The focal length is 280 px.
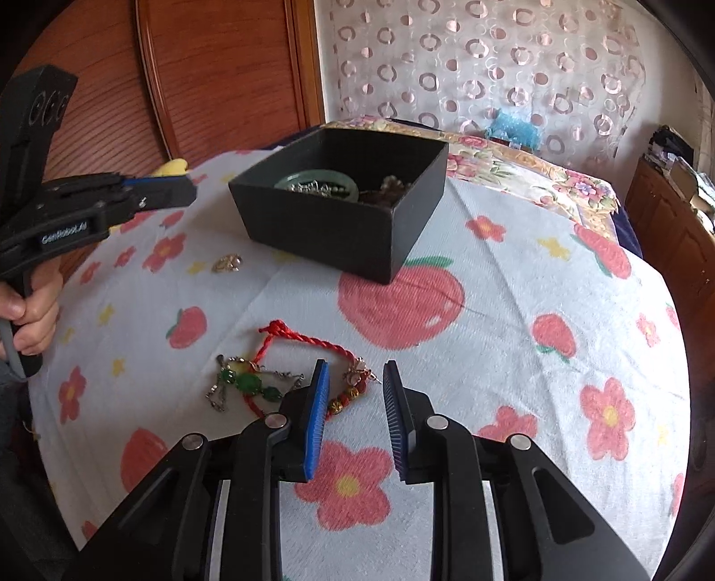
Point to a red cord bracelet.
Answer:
(313, 347)

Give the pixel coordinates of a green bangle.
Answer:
[313, 183]

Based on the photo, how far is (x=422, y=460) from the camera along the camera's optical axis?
0.066 m

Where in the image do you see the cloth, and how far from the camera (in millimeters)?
(514, 358), 134 millimeters

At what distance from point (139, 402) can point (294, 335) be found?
0.118 m

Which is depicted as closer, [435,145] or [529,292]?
[529,292]

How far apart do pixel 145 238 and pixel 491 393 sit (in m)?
0.361

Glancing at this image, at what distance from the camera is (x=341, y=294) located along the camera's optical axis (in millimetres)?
171

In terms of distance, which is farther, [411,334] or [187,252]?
[187,252]

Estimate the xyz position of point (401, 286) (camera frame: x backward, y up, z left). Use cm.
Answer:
(-17.2, 1.0, -2.9)

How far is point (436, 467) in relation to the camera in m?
0.063

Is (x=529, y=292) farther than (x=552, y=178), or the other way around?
(x=552, y=178)

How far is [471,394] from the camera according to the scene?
0.125 meters

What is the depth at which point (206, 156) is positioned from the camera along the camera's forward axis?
794 mm

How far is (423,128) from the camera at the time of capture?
45.82 inches

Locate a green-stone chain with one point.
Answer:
(244, 385)

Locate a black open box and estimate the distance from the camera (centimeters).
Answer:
(340, 210), 14.3 centimeters

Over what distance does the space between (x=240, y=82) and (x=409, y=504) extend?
1235 mm

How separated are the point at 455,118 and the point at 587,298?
1.980 meters

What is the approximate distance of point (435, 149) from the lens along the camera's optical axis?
197mm

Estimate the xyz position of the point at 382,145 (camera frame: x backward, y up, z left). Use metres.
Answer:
(-0.218, 0.140, -0.024)

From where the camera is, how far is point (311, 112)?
116.0 centimetres
